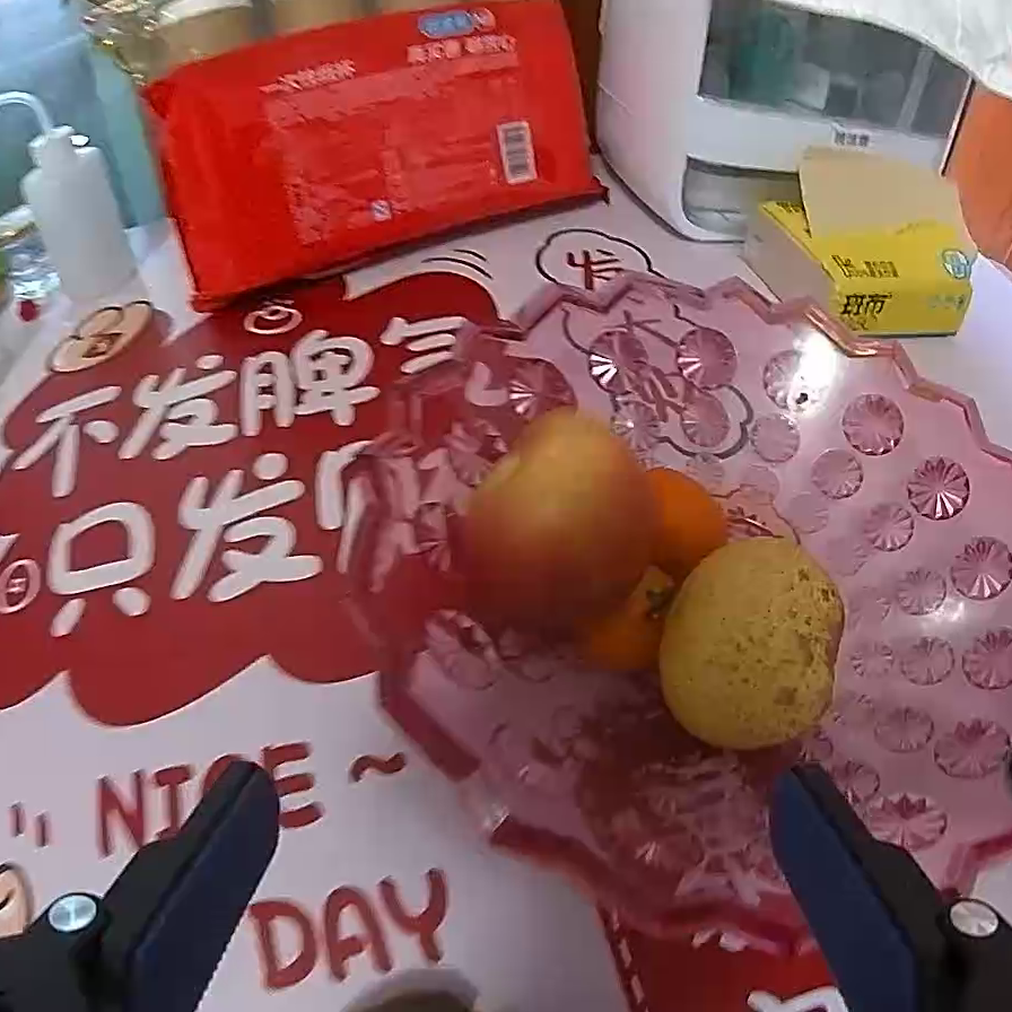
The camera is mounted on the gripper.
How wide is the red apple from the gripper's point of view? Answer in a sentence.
I'd say 7.3 centimeters.
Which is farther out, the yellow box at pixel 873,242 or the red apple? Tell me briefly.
Probably the yellow box.
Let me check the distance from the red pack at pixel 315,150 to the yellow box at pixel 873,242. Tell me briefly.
About 34.2 centimeters, straight-line.
